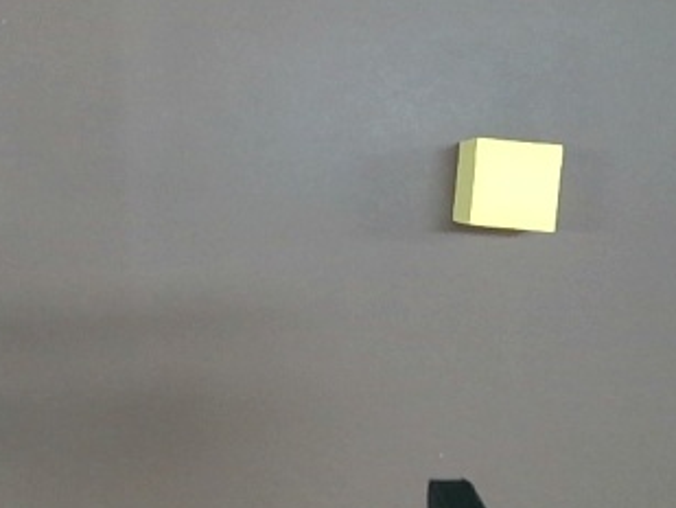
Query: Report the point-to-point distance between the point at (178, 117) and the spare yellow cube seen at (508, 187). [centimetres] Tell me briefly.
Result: Around 25.4 cm.
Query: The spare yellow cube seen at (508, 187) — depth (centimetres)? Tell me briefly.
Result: 61.5 cm from the camera.
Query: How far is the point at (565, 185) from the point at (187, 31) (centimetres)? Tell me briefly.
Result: My estimate is 31.7 cm.
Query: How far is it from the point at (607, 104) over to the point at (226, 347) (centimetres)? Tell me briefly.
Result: The distance is about 35.0 cm.
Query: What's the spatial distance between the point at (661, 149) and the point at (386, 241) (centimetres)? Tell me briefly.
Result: ~22.2 cm
